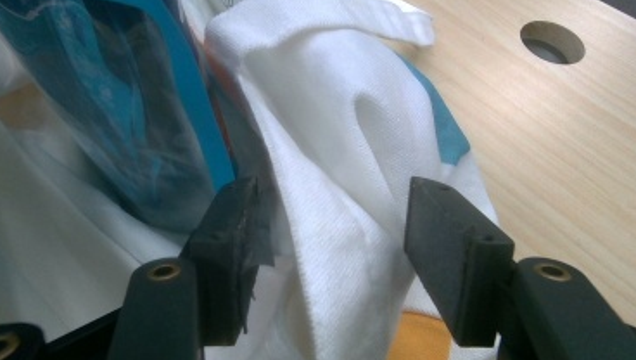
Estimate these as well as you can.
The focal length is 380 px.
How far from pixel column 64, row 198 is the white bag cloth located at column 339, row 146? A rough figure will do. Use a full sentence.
From the white bag cloth located at column 339, row 146 to pixel column 64, row 198 it is 16 cm.
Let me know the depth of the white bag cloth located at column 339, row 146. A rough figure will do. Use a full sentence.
The camera is separated from the white bag cloth located at column 339, row 146 by 12 cm.
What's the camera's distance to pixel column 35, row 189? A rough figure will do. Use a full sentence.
Looking through the camera, pixel column 35, row 189 is about 20 cm away.
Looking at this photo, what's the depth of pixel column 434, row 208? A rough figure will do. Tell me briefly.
The depth of pixel column 434, row 208 is 9 cm.
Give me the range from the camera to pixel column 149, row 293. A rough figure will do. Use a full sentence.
From the lens, pixel column 149, row 293 is about 6 cm away.
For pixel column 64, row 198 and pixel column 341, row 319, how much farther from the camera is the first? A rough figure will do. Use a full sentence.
Relative to pixel column 341, row 319, pixel column 64, row 198 is further back by 10 cm.
